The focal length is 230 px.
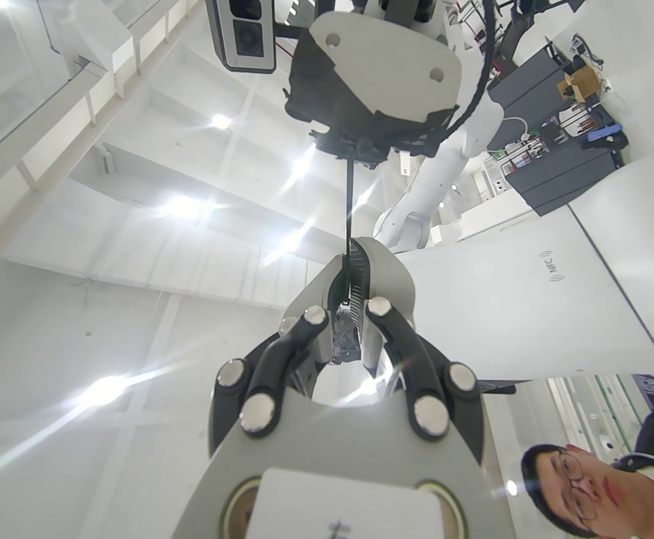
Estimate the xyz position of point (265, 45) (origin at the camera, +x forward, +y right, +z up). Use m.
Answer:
(0.136, -0.049, 0.124)

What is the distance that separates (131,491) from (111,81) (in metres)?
6.64

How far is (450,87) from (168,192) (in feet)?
20.34

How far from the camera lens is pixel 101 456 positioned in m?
3.13

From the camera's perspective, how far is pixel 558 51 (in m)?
3.58

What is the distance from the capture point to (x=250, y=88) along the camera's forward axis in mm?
5991

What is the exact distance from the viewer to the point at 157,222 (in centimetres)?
444.7

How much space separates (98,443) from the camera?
316.6cm

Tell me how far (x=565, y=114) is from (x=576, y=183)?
1.22m

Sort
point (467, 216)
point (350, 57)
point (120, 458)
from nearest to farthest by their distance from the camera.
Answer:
point (350, 57) → point (120, 458) → point (467, 216)

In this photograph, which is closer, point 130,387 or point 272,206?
point 130,387

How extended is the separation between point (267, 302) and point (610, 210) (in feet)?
18.10

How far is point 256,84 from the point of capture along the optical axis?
608.5 cm

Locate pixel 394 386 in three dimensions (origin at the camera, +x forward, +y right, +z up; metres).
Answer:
(0.072, 0.015, -0.042)

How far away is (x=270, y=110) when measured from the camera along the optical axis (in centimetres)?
617.9

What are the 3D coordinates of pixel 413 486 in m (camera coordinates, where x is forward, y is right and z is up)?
(0.048, 0.014, -0.050)

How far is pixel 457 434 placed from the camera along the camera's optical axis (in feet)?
0.18

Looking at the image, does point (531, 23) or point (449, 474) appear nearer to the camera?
point (449, 474)

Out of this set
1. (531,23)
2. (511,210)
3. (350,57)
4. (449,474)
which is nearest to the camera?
(449,474)

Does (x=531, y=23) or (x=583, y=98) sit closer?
(x=531, y=23)

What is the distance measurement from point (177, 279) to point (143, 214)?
4.606 ft

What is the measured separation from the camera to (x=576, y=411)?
14.296 ft

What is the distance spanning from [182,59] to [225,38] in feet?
25.58
